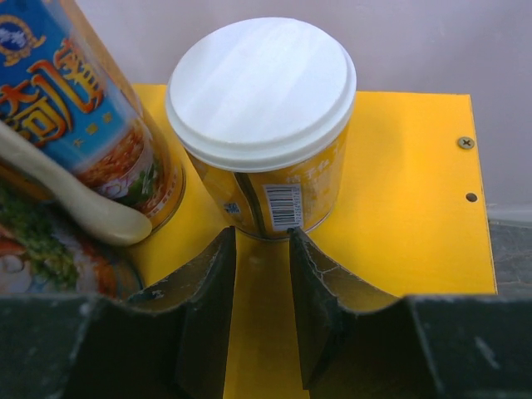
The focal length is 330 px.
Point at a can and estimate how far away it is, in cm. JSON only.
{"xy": [261, 91], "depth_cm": 10.1}
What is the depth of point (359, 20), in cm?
26.8
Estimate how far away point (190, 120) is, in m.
0.098
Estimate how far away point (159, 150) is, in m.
0.148
